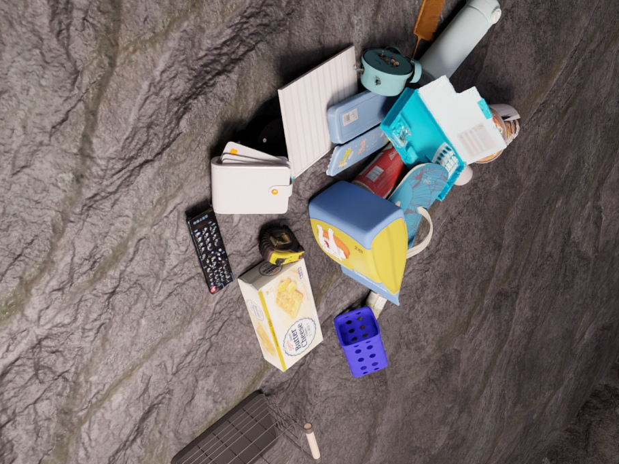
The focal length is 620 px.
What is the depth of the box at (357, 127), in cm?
108.1
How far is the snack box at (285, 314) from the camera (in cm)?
111.3
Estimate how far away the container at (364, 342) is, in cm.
129.2
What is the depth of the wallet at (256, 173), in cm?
92.1
